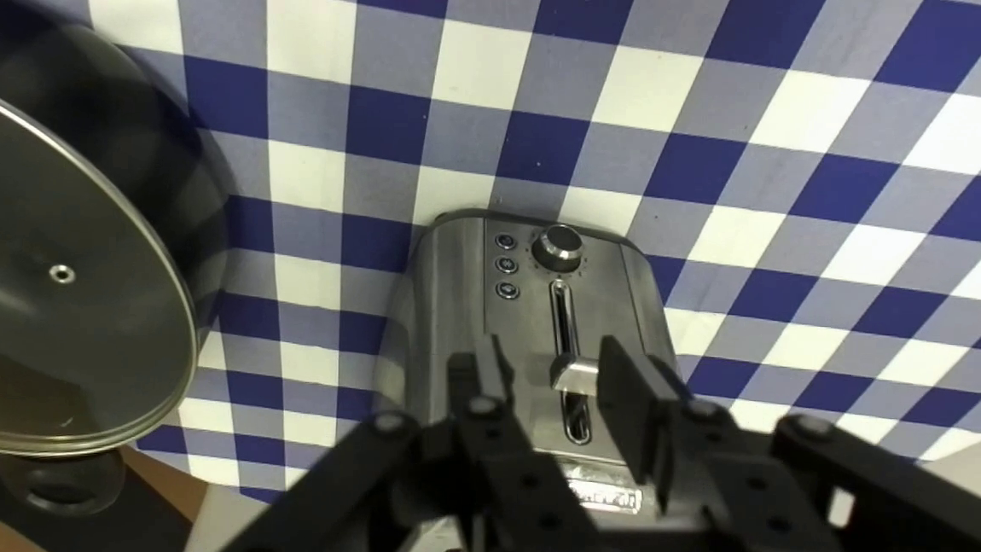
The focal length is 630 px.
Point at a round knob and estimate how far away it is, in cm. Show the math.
Pixel: (559, 245)
Endpoints: (534, 241), (582, 253)
Apparent size = sqrt((582 - 534)^2 + (253 - 241)^2) = 49 px
Actual size ≈ 2.6 cm
Depth = focal length * actual size / apparent size = 630 * 2.6 / 49 = 33.4 cm
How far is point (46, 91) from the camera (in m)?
0.26
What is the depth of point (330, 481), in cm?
10.2
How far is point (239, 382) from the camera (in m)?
0.50
